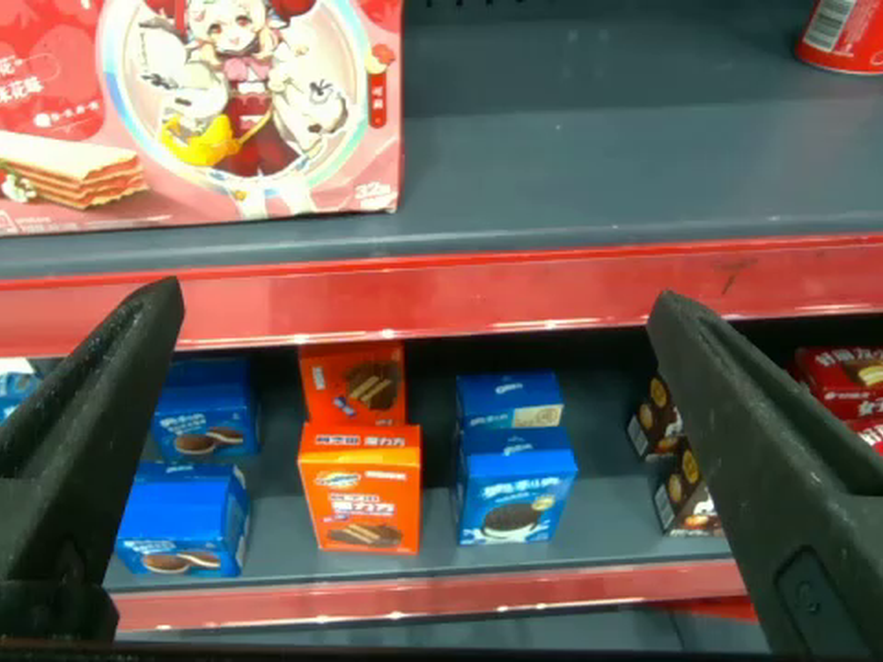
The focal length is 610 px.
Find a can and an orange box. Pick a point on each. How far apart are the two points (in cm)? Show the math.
Can: at (860, 35), depth ≈ 39.1 cm
Orange box: at (357, 460), depth ≈ 49.8 cm
Difference in the image plane ≈ 43.8 cm
Depth difference = 49.8 - 39.1 = 10.7 cm
Distance = √(difference in the image plane² + depth difference²) = √(43.8² + 10.7²) = 45.1 cm
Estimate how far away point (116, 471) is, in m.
0.097
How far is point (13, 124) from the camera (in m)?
0.268
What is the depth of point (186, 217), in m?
0.304
